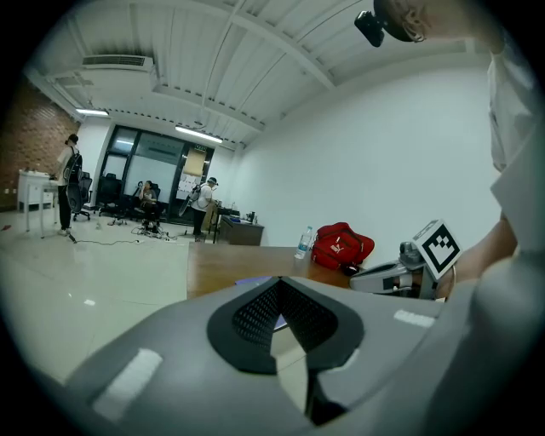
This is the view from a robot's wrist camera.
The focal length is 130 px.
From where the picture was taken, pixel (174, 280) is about 1158 millimetres away.
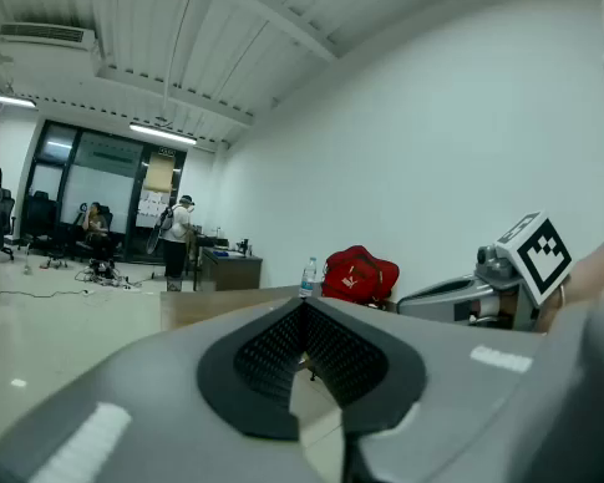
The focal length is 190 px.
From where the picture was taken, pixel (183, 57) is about 1330 millimetres away.
